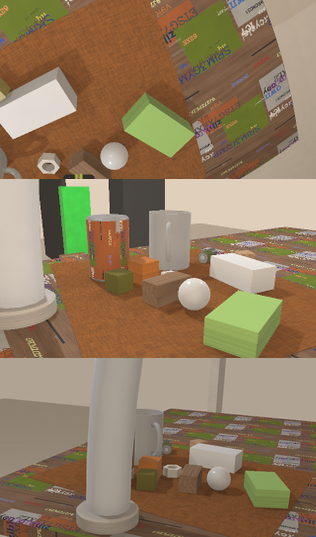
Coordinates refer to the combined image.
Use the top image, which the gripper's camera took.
How far away does the nut at x=46, y=167 sit from the point where this was shot? -> 0.401 meters
depth from camera for the spot at x=165, y=92 -> 0.394 meters
Which sits further from the lens, the spot at x=302, y=104 or the ball at x=113, y=155? -> the spot at x=302, y=104
More than 0.6 meters between the camera and the spot at x=285, y=50? -> yep
I'd like to know the distance between the spot at x=285, y=50 and the ball at x=113, y=155. -> 1.172 meters
For the spot at x=309, y=49 and the spot at x=126, y=28, how much farther from the camera is the first? -> 0.965 meters
Tell me the distance from the viewpoint to the spot at x=241, y=82. -> 0.421 meters
What is the true 3D distance from the nut at x=46, y=167 to the spot at x=302, y=104? -> 1.511 meters
